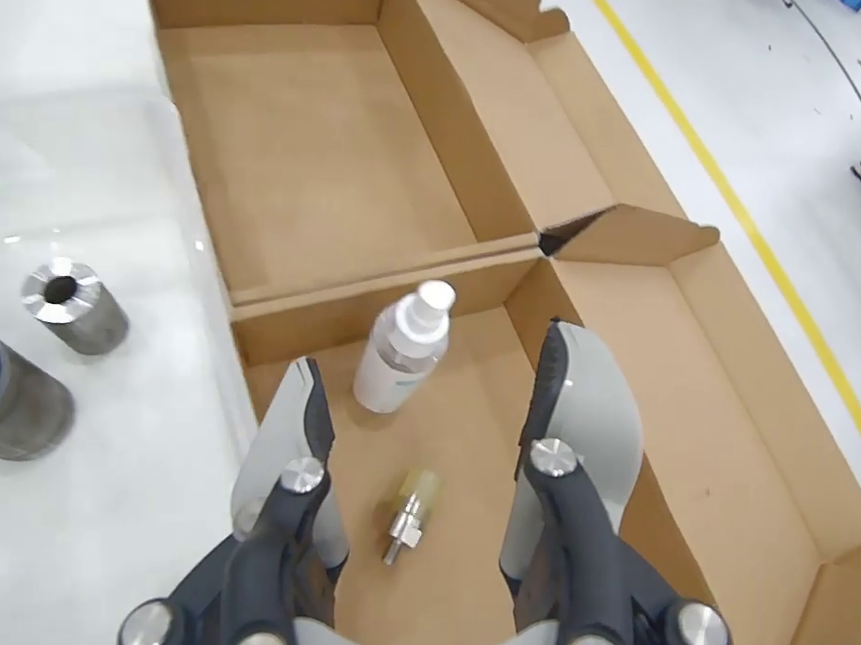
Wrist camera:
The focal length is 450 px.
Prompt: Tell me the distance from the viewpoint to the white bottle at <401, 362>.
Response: ~22.8 centimetres

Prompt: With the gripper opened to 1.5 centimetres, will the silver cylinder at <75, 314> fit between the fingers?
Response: No

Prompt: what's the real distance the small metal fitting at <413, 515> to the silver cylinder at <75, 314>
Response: ~21.9 centimetres

